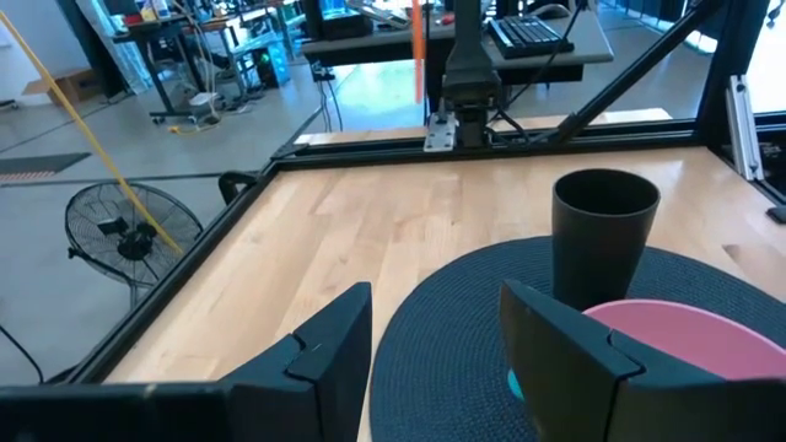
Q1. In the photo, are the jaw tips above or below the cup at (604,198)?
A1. below

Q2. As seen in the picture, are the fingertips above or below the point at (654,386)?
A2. above

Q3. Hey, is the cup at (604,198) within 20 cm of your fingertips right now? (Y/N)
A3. N

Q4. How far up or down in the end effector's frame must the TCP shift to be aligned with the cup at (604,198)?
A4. down: 4.2 cm

